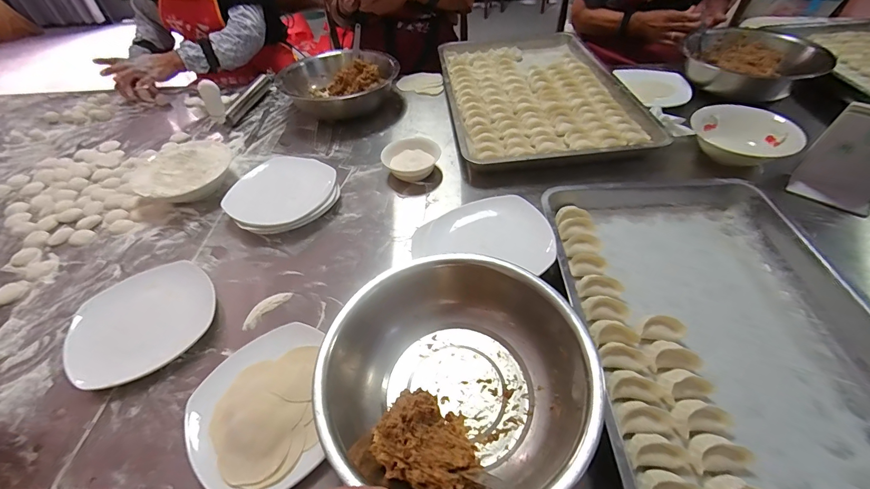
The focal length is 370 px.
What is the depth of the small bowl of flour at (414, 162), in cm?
72.0
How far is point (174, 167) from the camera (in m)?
0.67
